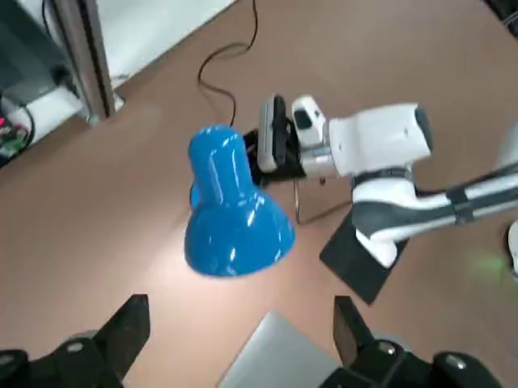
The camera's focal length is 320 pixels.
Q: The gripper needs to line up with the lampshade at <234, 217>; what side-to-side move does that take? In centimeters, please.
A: Left by 1.6 cm
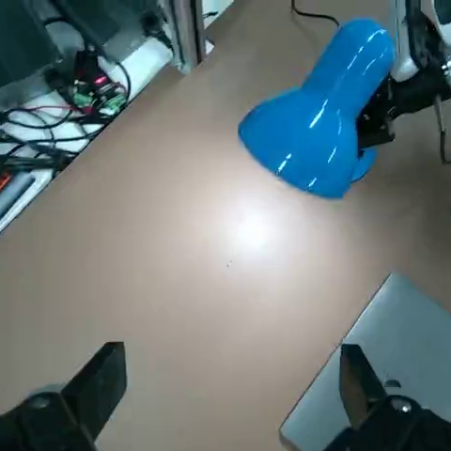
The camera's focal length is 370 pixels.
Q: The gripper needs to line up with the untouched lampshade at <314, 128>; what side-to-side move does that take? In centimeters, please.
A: Right by 5.2 cm
